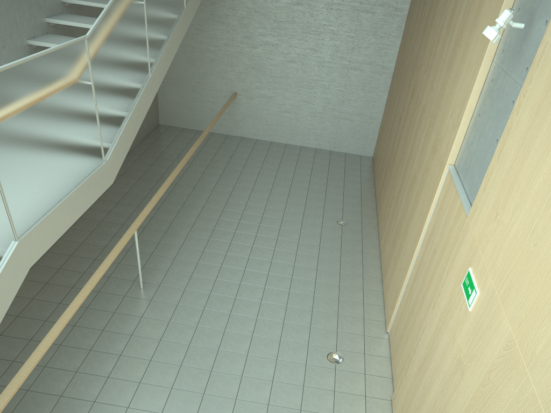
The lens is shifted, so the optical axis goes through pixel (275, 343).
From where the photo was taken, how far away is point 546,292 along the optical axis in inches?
83.4

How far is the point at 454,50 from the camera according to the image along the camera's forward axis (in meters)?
4.50

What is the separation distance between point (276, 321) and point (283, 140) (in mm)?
6050

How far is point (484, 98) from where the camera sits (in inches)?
142

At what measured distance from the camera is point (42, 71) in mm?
3200

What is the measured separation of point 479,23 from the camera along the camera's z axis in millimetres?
3840

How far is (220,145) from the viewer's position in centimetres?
943

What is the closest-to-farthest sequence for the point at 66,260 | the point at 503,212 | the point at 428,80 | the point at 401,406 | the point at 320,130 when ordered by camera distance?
the point at 503,212, the point at 401,406, the point at 428,80, the point at 66,260, the point at 320,130

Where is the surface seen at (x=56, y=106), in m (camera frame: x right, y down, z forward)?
(-1.65, -1.78, 3.44)

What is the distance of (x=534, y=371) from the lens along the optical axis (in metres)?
2.12

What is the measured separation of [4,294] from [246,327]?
8.66 feet

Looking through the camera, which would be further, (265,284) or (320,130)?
(320,130)

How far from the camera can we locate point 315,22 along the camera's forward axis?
27.6 feet

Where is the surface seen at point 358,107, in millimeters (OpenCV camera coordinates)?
(1673, -4770, 9257)

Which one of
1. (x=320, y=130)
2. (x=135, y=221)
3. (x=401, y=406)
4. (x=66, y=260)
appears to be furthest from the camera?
(x=320, y=130)

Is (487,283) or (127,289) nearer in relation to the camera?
(487,283)

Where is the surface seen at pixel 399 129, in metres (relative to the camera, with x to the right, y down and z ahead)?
(1.89, -3.26, 6.97)

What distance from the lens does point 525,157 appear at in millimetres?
2569

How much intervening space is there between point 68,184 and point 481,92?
3467mm

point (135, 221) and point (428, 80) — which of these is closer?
point (135, 221)

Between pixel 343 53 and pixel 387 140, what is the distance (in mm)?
2154

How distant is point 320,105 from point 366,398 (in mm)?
7114

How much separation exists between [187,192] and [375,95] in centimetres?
442
